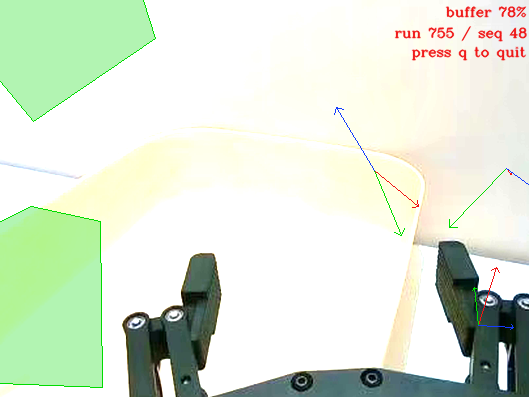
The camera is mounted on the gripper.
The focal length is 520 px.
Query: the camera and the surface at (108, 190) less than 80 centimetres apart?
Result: yes
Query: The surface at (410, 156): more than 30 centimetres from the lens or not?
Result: yes
